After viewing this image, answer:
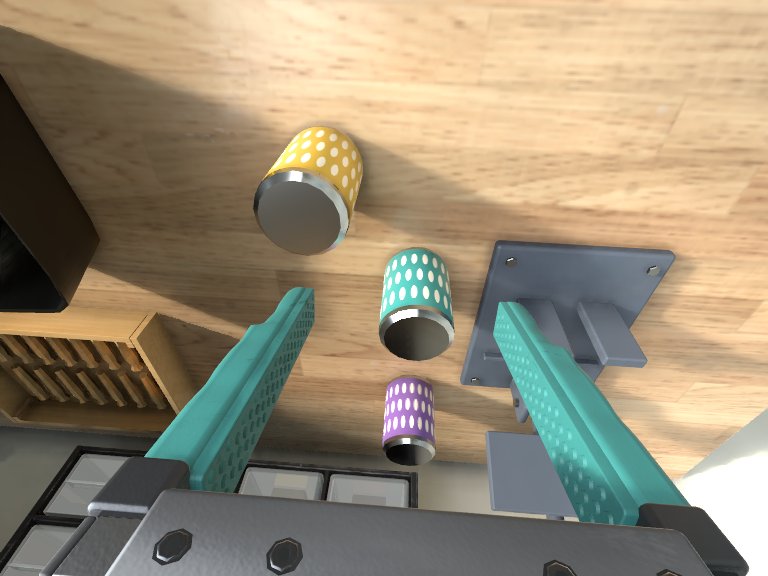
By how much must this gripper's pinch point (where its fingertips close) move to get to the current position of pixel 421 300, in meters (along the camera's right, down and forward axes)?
(0.018, -0.001, 0.108)

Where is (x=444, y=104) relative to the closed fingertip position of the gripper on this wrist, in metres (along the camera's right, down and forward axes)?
(0.032, -0.137, 0.090)

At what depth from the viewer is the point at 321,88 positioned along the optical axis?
0.842 ft

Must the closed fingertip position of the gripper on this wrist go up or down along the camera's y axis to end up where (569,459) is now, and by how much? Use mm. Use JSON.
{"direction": "down", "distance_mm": 32}

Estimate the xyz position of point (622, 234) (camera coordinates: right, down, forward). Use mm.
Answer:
(200, -45, 313)

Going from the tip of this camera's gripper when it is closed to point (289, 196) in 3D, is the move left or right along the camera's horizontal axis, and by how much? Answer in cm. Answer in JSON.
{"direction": "left", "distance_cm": 6.3}

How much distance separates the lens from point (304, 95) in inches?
10.24

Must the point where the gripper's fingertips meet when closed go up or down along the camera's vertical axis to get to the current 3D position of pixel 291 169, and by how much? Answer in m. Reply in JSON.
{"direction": "up", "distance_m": 0.077}

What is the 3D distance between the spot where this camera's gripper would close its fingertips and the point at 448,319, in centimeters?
11.6

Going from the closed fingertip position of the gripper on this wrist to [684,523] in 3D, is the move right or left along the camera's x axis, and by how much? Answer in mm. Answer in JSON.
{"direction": "right", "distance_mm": 45}

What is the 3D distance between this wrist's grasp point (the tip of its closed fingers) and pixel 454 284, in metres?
0.201

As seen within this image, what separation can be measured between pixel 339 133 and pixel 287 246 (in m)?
0.093

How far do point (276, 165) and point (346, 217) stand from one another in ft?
0.169

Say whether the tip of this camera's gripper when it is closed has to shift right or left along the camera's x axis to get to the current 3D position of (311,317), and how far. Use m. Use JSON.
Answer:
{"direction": "left", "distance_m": 0.040}

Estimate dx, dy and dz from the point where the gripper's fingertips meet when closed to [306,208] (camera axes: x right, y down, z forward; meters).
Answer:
(-0.055, -0.057, 0.050)

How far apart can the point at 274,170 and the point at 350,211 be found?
49 mm

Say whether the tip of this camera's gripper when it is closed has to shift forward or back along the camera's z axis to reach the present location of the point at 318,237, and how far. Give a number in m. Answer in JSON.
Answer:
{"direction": "forward", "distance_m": 0.063}

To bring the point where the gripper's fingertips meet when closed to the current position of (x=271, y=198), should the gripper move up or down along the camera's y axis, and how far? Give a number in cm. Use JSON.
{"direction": "up", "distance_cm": 6.2}

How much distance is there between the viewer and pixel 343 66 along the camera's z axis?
9.73 inches

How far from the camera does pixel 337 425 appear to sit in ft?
1.786
